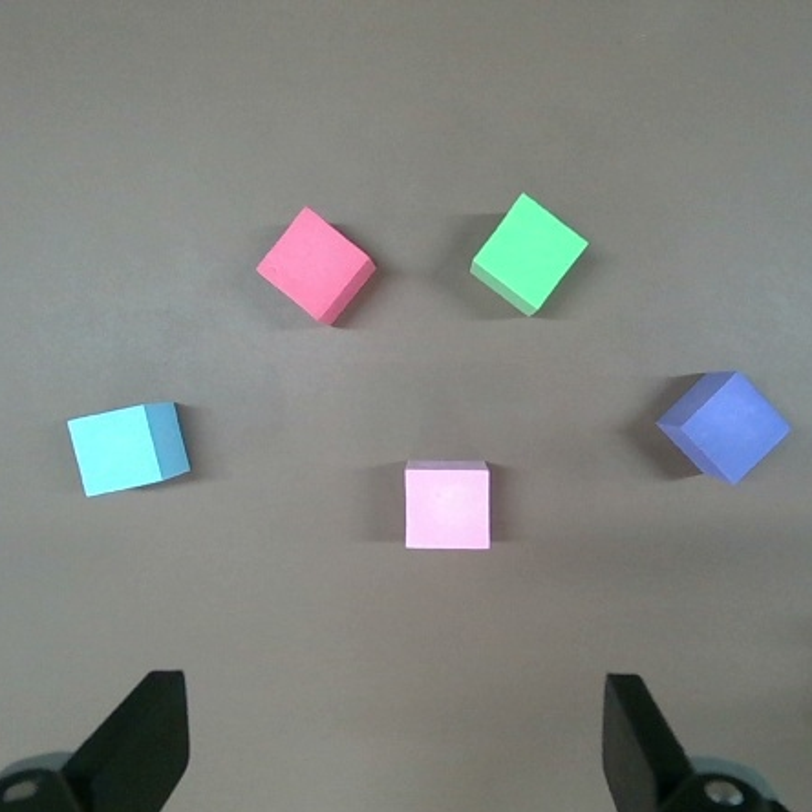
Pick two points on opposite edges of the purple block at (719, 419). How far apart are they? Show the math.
Real span ≈ 7.6 cm
Edge pixels: (691, 389), (760, 462)
Span in pixels = √((760 - 691)² + (462 - 389)²) = 100 px
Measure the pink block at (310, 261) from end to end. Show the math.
Real span ≈ 6.5 cm
Edge pixels: (281, 238), (352, 295)
Span in pixels = √((352 - 281)² + (295 - 238)²) = 91 px
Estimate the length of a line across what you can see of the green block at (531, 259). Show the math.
Real span ≈ 6.0 cm
Edge pixels: (493, 230), (561, 281)
Span in pixels = √((561 - 493)² + (281 - 230)²) = 85 px
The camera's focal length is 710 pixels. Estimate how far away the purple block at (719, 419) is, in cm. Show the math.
Depth = focal length × real span / span in pixels = 710 × 7.6 / 100 = 54.0 cm
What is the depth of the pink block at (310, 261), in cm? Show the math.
Depth = focal length × real span / span in pixels = 710 × 6.5 / 91 = 50.7 cm
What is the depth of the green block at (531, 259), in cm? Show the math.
Depth = focal length × real span / span in pixels = 710 × 6.0 / 85 = 50.1 cm
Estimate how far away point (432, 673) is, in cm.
60.4
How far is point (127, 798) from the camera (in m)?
0.124
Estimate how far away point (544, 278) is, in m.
0.511
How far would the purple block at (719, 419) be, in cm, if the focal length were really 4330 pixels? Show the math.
Depth = focal length × real span / span in pixels = 4330 × 7.6 / 100 = 329.1 cm
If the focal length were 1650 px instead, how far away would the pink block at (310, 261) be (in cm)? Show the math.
Depth = focal length × real span / span in pixels = 1650 × 6.5 / 91 = 117.9 cm
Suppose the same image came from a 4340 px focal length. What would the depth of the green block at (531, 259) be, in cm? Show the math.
Depth = focal length × real span / span in pixels = 4340 × 6.0 / 85 = 306.4 cm
